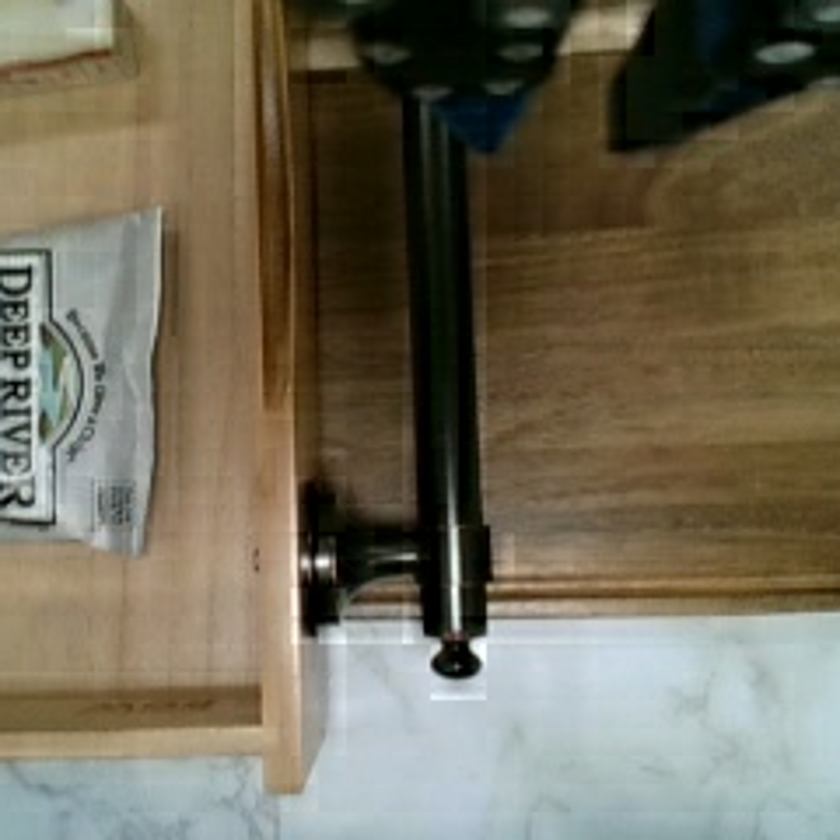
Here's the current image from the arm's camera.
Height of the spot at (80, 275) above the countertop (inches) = 1.7
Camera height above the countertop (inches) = 16.9
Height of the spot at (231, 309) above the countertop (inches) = 0.8
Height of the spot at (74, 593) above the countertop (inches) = 1.1
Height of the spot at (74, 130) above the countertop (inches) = 0.8
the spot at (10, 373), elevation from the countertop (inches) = 2.2
